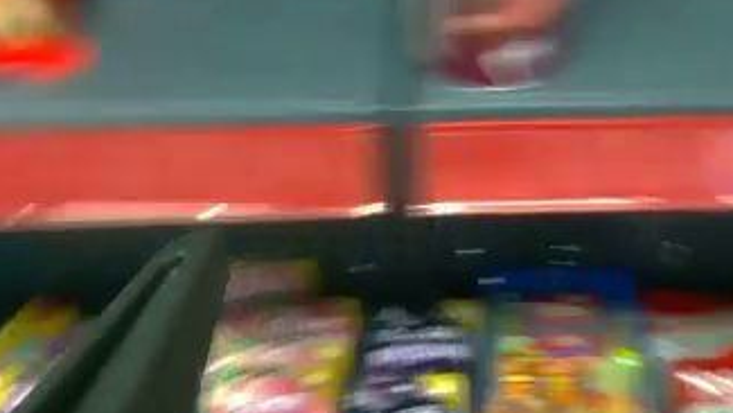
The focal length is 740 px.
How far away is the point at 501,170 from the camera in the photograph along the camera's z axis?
1.066 feet

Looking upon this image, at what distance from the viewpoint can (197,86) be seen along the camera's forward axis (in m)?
0.362

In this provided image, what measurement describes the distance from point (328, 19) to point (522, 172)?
0.148 metres

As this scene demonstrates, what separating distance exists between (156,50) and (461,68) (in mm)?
159

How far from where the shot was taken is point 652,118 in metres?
0.314

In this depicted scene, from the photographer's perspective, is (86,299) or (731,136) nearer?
(731,136)

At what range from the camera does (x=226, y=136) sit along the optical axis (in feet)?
1.113

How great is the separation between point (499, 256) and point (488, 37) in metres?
0.465

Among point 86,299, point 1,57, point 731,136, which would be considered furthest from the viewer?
point 86,299

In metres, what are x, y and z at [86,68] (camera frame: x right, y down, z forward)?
(-0.134, -0.066, 0.391)

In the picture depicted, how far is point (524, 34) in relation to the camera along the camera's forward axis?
0.322 metres

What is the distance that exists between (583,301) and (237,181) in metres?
0.478

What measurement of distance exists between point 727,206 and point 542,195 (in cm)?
8.3

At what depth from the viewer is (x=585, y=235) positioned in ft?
2.440

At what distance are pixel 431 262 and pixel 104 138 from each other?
0.473 m

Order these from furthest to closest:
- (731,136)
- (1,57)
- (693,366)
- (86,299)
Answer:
(86,299) > (693,366) > (1,57) > (731,136)

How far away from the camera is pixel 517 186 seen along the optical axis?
0.325 m

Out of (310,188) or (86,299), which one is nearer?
(310,188)

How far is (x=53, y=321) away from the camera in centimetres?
81.1

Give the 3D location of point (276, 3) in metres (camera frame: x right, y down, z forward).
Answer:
(-0.047, -0.110, 0.431)

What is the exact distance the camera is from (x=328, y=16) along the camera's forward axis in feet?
1.354

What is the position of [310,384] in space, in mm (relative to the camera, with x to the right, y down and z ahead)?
(-50, 164, 679)
